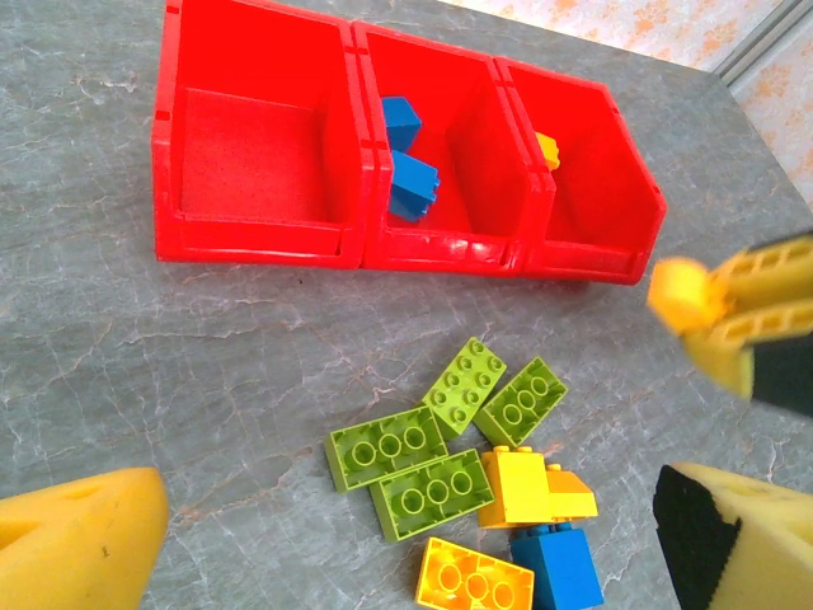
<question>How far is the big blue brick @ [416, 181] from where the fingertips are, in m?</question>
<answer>0.301 m.</answer>
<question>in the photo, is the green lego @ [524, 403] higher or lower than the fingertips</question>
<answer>Higher.</answer>
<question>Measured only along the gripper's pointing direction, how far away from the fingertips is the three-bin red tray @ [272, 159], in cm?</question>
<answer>31.1 cm.</answer>
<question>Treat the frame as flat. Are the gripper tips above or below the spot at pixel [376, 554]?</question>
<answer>Above.</answer>
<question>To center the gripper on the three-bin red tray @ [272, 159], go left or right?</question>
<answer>Left.</answer>
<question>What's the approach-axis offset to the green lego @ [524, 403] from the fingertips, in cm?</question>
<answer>20.3 cm.</answer>
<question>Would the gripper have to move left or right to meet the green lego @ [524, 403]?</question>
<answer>Right.</answer>
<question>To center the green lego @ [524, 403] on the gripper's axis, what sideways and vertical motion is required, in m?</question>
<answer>0.078 m right, 0.131 m down.</answer>
